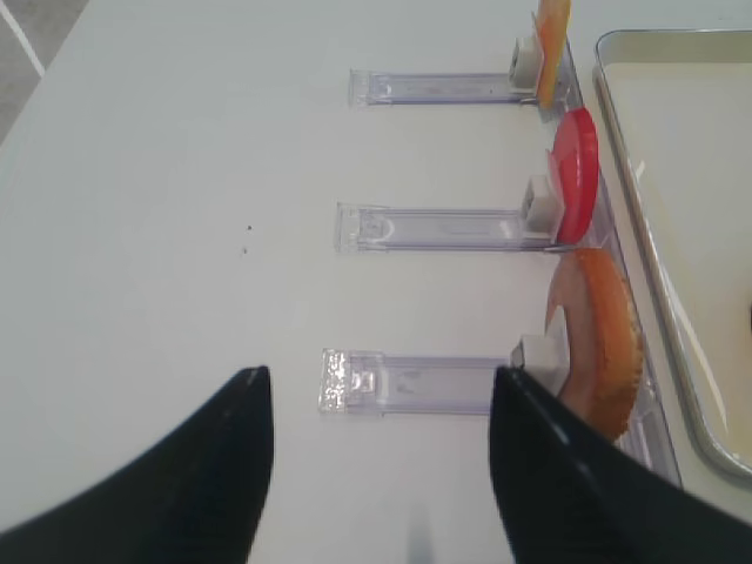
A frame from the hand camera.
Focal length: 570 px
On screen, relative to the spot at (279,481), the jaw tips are higher.
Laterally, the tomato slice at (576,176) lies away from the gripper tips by 11.7 cm to the right.
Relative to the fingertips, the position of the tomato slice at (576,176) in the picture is higher.
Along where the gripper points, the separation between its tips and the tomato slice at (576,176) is 22.5 cm.
